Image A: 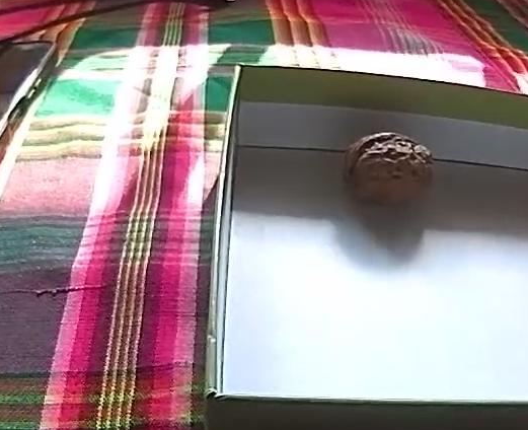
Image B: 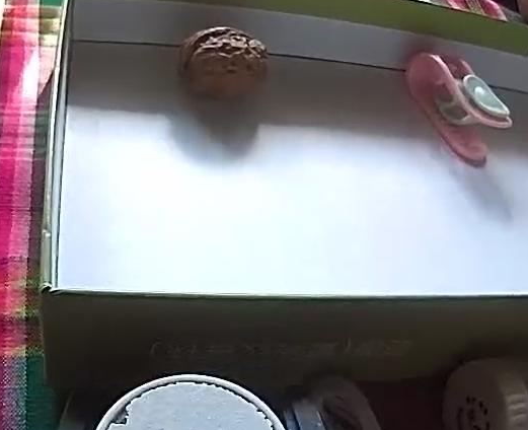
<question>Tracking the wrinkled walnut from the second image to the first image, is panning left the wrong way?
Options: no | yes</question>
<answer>yes</answer>
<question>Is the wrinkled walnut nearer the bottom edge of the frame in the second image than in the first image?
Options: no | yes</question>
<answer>no</answer>
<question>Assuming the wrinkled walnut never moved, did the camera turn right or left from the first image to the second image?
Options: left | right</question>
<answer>right</answer>
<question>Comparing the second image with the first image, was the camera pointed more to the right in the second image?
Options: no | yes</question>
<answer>yes</answer>
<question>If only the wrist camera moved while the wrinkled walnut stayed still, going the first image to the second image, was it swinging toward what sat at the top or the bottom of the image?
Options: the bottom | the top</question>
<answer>the bottom</answer>
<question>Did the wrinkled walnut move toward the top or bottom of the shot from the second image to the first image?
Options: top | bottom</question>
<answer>bottom</answer>
